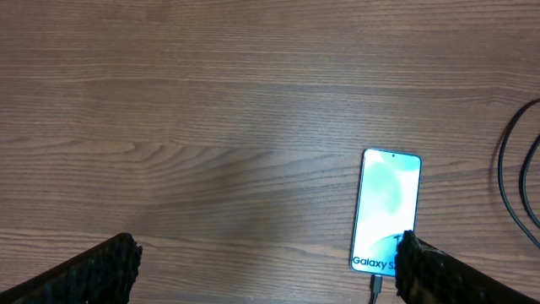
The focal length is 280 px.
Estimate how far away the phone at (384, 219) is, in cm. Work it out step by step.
Physical span ≈ 15.7 cm
Edge pixels: (378, 273), (393, 151)
Span in the image = √((393 - 378)² + (273 - 151)²) = 123 px
Depth = focal length · physical span / span in the image = 280 · 15.7 / 123 = 35.7 cm
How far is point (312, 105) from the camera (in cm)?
37.1
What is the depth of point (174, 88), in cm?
37.5
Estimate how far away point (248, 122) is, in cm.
37.0
